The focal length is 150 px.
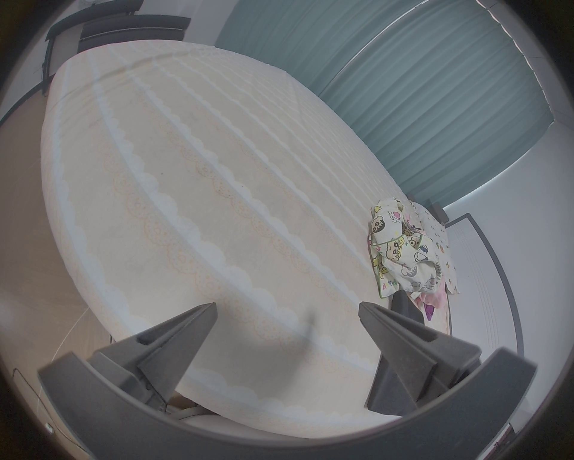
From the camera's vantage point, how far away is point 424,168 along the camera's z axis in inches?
44.44

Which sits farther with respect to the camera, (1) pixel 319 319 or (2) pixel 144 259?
(1) pixel 319 319

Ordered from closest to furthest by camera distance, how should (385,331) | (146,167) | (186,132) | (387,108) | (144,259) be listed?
(385,331)
(144,259)
(146,167)
(186,132)
(387,108)

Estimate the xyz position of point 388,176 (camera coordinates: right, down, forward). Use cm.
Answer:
(70.3, -36.8, 91.6)

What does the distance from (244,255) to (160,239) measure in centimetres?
6.9

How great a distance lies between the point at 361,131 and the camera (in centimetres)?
121.9

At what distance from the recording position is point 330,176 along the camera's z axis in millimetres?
314

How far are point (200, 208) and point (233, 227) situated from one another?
34 millimetres

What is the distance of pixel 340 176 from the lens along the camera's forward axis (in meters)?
0.350

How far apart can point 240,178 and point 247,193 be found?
0.072ft

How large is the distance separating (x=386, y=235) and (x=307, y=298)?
0.203 m

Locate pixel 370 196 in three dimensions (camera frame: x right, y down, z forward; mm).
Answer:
(250, -100, 419)

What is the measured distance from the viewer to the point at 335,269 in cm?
19.5

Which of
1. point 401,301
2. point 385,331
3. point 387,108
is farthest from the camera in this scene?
point 387,108

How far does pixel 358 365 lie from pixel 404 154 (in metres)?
1.685

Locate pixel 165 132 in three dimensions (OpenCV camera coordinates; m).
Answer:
(-0.140, -0.113, 0.133)

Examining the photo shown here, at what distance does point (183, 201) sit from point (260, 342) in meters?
0.134

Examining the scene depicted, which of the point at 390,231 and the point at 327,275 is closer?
the point at 327,275

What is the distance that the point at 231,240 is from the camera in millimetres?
133

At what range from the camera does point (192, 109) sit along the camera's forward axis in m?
0.173

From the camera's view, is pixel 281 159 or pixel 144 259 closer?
pixel 144 259

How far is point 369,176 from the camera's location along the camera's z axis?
1.733 ft

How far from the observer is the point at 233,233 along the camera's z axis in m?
0.136
